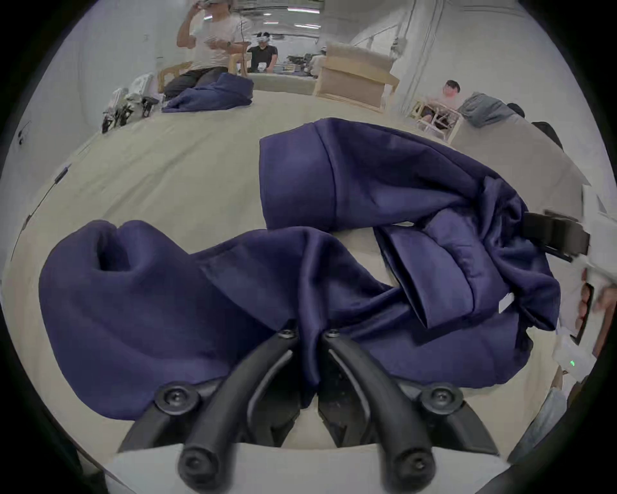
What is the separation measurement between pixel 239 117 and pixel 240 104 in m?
0.106

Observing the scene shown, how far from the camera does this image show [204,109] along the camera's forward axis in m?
0.328

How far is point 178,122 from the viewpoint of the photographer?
0.299 metres

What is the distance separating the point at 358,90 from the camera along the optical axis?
83.6 cm

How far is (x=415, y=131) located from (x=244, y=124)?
0.721 meters

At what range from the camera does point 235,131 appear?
0.862 ft

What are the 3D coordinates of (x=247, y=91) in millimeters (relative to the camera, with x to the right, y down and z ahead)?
(-163, -417, 351)

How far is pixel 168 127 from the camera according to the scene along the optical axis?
0.279 m

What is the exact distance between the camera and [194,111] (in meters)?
0.337

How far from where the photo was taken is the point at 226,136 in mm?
247

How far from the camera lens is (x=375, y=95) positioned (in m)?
0.838

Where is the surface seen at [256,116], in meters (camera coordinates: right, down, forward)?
(-0.114, -0.284, 0.321)

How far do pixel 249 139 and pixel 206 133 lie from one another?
0.094m

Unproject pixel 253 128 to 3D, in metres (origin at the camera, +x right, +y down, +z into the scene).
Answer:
(-0.100, -0.213, 0.274)

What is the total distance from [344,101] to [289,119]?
0.959 m

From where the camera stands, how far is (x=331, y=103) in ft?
1.861
